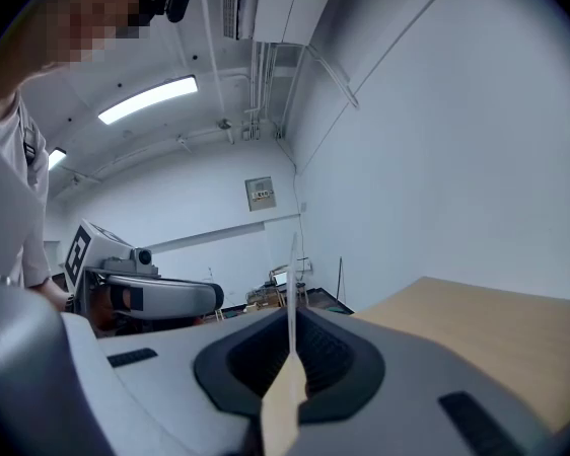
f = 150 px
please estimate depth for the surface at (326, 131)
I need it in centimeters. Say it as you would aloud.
one hundred forty-two centimetres
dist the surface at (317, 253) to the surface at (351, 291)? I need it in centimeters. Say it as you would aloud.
ninety centimetres
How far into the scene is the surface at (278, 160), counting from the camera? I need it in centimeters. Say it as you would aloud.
two hundred sixty-four centimetres
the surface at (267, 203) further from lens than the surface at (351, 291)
yep
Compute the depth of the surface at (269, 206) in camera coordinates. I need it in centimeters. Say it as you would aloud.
two hundred fifty-eight centimetres
